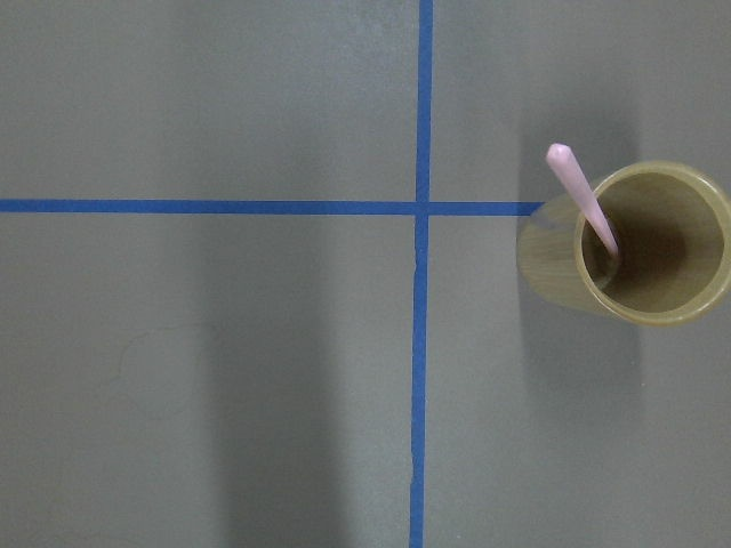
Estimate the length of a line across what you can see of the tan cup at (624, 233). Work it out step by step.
Physical size ≈ 7.4 cm
Edge pixels: (624, 168), (624, 319)
Size in the image = 319 - 168 = 151 px
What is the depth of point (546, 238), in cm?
31.0
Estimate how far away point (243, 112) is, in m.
0.395
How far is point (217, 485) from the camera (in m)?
0.399
